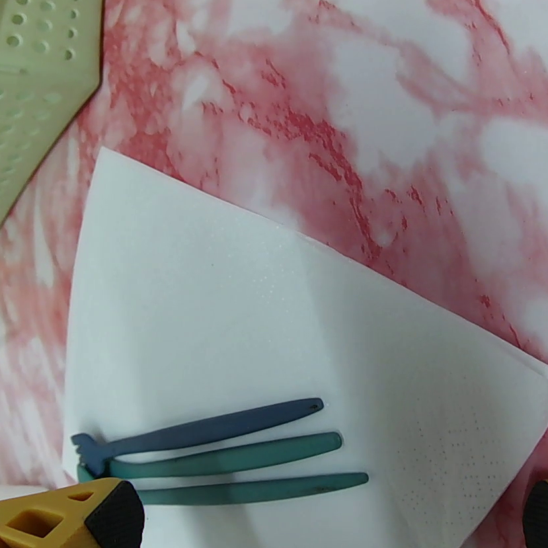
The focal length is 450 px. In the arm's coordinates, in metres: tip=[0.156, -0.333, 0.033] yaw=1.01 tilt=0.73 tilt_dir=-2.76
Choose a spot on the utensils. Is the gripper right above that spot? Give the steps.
Utensils: at (231, 457)
Where the gripper would land: (366, 457)
Offset right in the image ≈ -0.048 m
Offset up in the image ≈ -0.012 m
Image right, in the arm's axes = (cos(yaw), sin(yaw)) = (cos(1.01), sin(1.01)) = (0.532, 0.847)
Image up, in the arm's axes = (-sin(yaw), cos(yaw)) = (-0.847, 0.532)
Move = offset right × image right + offset up × image up = -0.048 × (0.532, 0.847) + (-0.012) × (-0.847, 0.532) = (-0.015, -0.047) m
New position = tip + move = (0.156, -0.333) + (-0.015, -0.047) = (0.141, -0.380) m
Length of the move = √((-0.015)² + (-0.047)²) = 0.049 m
Lined up (within 0.02 m)? 0.049 ≥ 0.02, so no
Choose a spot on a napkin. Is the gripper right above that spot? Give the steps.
Napkin: at (236, 322)
Where the gripper would land: (366, 457)
Offset right in the image ≈ -0.045 m
Offset up in the image ≈ 0.033 m
Image right, in the arm's axes = (cos(yaw), sin(yaw)) = (cos(1.01), sin(1.01)) = (0.532, 0.847)
Image up, in the arm's axes = (-sin(yaw), cos(yaw)) = (-0.847, 0.532)
Move = offset right × image right + offset up × image up = -0.045 × (0.532, 0.847) + 0.033 × (-0.847, 0.532) = (-0.052, -0.021) m
New position = tip + move = (0.156, -0.333) + (-0.052, -0.021) = (0.104, -0.354) m
Length of the move = √((-0.052)² + (-0.021)²) = 0.056 m
Lined up (within 0.02 m)? 0.056 ≥ 0.02, so no
